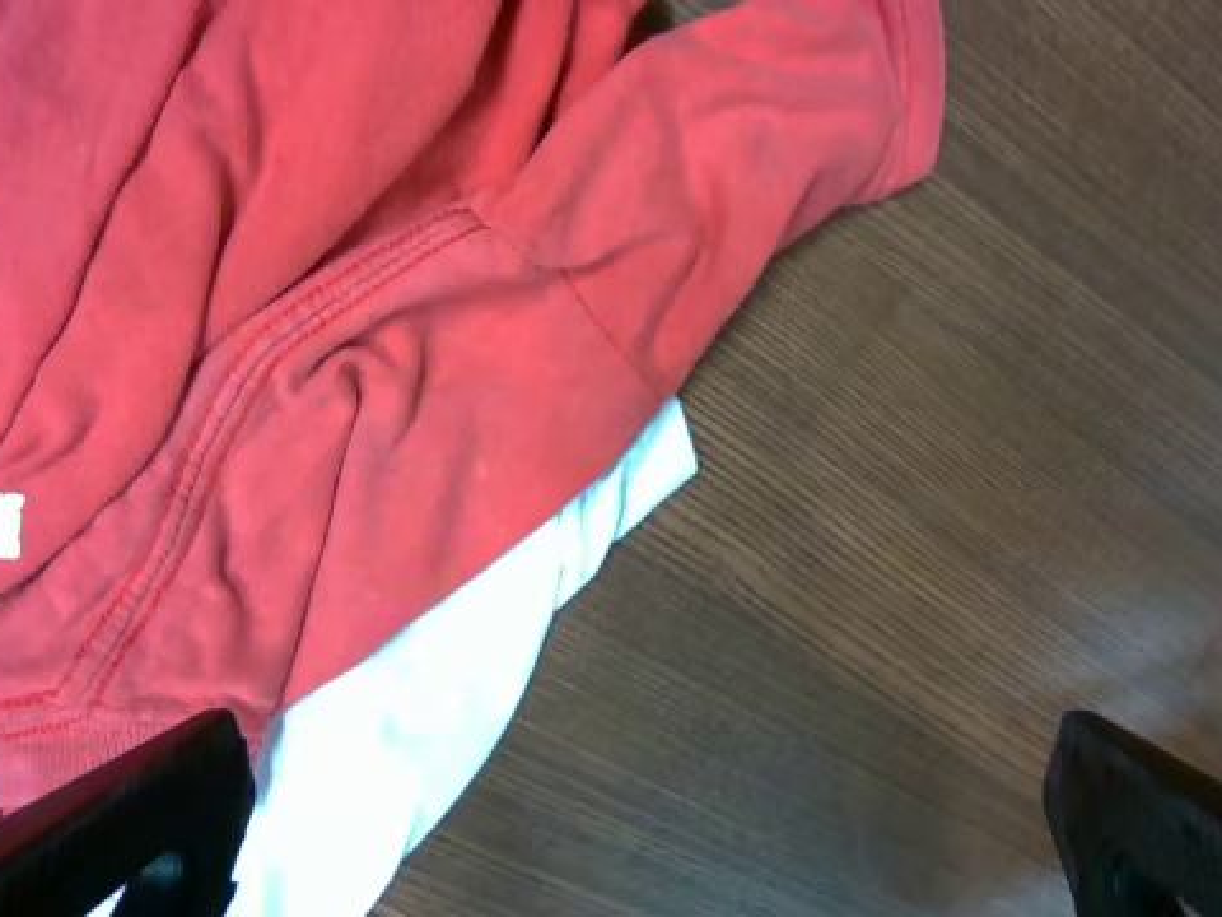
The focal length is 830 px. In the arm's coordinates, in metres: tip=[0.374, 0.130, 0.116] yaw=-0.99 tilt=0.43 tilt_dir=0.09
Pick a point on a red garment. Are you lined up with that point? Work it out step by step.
Red garment: at (273, 327)
Going straight down, the gripper lands at: (551, 554)
Gap right in the picture ~ -0.063 m
Gap up in the picture ~ 0.054 m
Picture right, in the arm's axes = (cos(yaw), sin(yaw)) = (cos(-0.99), sin(-0.99)) = (0.549, -0.836)
Picture up, in the arm's axes = (-sin(yaw), cos(yaw)) = (0.836, 0.549)
Move = gap right * picture right + gap up * picture up = -0.063 * (0.549, -0.836) + 0.054 * (0.836, 0.549) = (0.011, 0.082) m
Goal = tip + move = (0.374, 0.130) + (0.011, 0.082) = (0.385, 0.212) m
Distance to move = sqrt(0.011**2 + 0.082**2) = 0.083 m
Lined up (within 0.02 m)? 0.083 >= 0.02, so no
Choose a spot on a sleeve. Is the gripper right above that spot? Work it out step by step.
Sleeve: at (759, 123)
Going straight down, the gripper lands at: (551, 554)
Gap right in the picture ~ 0.047 m
Gap up in the picture ~ 0.106 m
Picture right, in the arm's axes = (cos(yaw), sin(yaw)) = (cos(-0.99), sin(-0.99)) = (0.549, -0.836)
Picture up, in the arm's axes = (-sin(yaw), cos(yaw)) = (0.836, 0.549)
Move = gap right * picture right + gap up * picture up = 0.047 * (0.549, -0.836) + 0.106 * (0.836, 0.549) = (0.114, 0.019) m
Goal = tip + move = (0.374, 0.130) + (0.114, 0.019) = (0.488, 0.149) m
Distance to move = sqrt(0.114**2 + 0.019**2) = 0.116 m
Lined up (within 0.02 m)? 0.116 >= 0.02, so no
